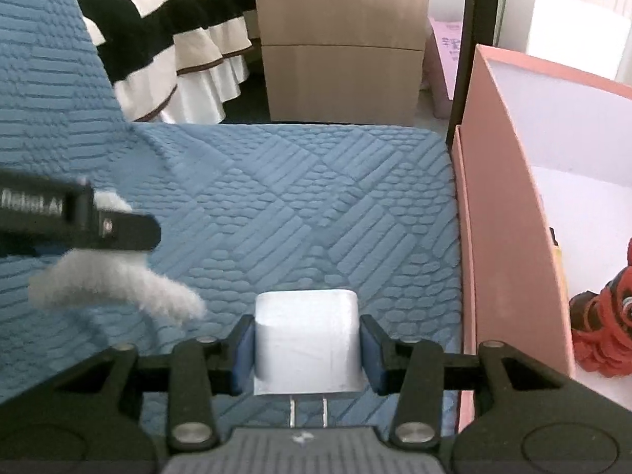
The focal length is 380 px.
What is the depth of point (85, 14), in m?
0.40
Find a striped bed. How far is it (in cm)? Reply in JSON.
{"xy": [166, 19], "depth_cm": 53.6}
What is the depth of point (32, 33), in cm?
26.9
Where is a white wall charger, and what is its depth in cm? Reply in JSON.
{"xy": [307, 341], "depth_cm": 11.8}
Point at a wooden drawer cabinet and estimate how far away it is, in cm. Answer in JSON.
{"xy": [345, 19], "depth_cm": 77.4}
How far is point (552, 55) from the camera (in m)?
0.73
